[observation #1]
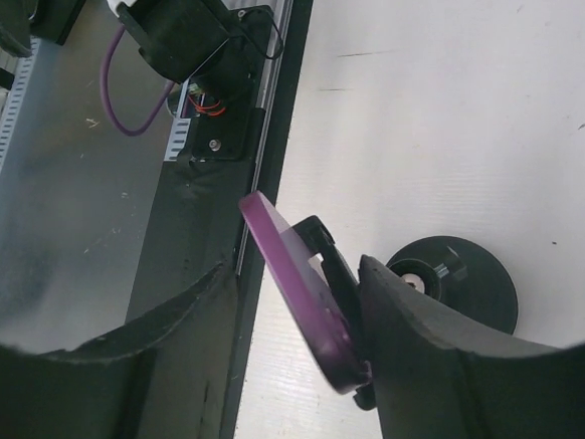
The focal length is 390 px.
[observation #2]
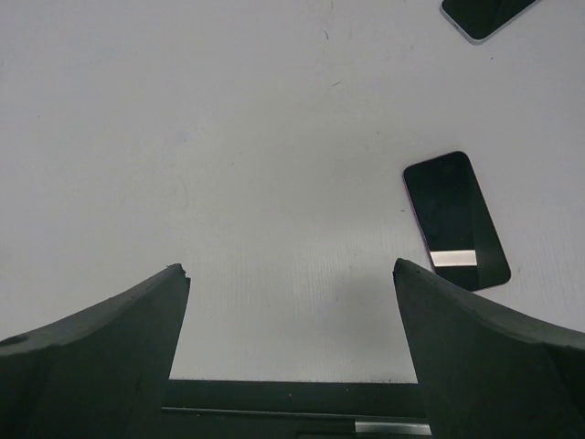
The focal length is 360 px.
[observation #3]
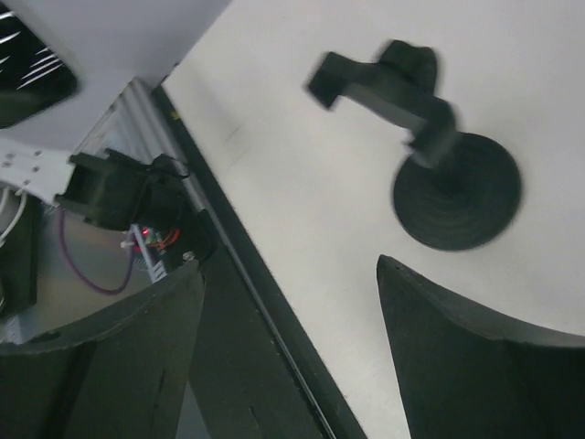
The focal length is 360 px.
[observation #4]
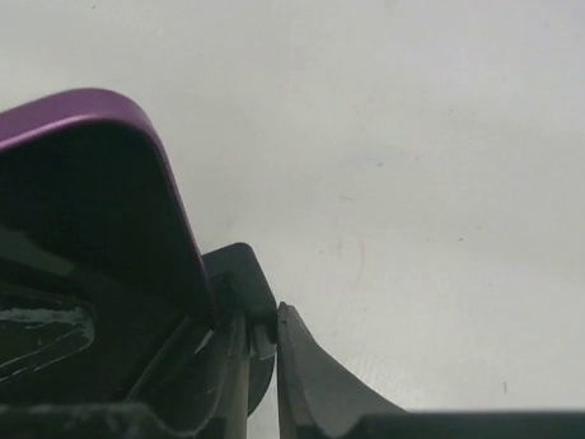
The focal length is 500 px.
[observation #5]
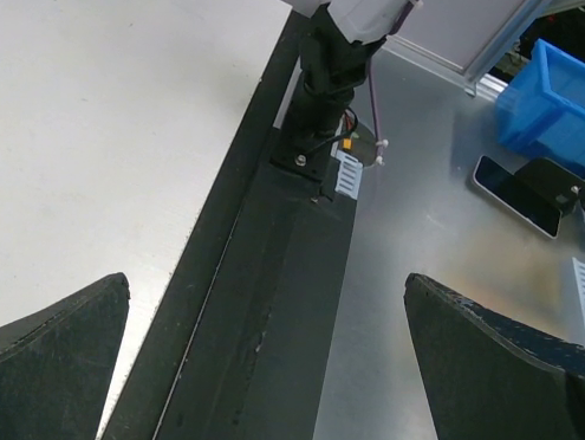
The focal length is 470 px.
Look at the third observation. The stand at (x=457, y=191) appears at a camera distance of 31.8cm.
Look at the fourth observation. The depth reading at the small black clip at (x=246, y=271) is 13.7cm.
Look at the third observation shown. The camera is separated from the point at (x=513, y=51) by 33.7cm.
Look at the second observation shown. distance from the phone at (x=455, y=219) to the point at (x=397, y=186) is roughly 7.1cm
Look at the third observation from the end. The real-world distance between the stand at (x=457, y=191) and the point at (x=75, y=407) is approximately 32.2cm.
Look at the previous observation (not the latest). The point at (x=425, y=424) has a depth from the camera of 3.3cm.
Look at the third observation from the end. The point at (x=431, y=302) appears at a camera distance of 9.4cm.
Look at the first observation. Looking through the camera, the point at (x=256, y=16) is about 47.5cm away.
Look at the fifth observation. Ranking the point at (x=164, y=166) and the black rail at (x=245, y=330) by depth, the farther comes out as the point at (x=164, y=166).
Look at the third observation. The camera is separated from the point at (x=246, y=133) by 48.6cm.
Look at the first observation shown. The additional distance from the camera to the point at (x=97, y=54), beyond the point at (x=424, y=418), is 52.3cm.
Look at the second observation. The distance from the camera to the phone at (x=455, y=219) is 37.4cm.
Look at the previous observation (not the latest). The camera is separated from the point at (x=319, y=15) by 41.1cm.
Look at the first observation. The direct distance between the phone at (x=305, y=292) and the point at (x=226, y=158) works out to 35.4cm.
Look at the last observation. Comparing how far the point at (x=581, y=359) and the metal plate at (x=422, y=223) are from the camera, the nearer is the point at (x=581, y=359).
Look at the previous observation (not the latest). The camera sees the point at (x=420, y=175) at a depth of 37.0cm.
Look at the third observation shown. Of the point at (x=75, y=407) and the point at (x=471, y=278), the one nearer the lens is the point at (x=75, y=407).
